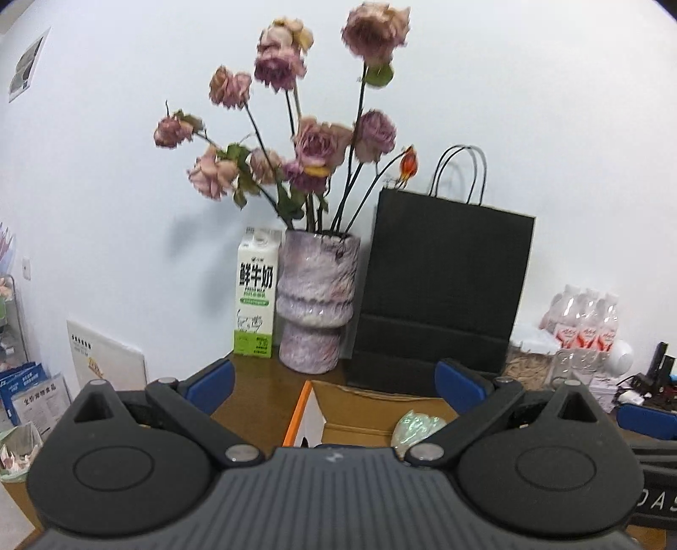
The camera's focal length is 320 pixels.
Comparing the spot at pixel (x=475, y=435) and the open cardboard box @ (x=334, y=423), the more distant object is the open cardboard box @ (x=334, y=423).
The camera sees the spot at pixel (x=449, y=67) at a depth of 481 millimeters.
The spot at pixel (x=155, y=415) has a depth from the camera of 80 millimeters.
The distance between the lens and the spot at pixel (x=295, y=201) is 484 millimeters.
The estimated depth of the spot at pixel (x=418, y=427) from the camera is 339 millimeters.
Of the two, the spot at pixel (x=548, y=421) and the spot at pixel (x=185, y=95), the one nearest the camera is the spot at pixel (x=548, y=421).
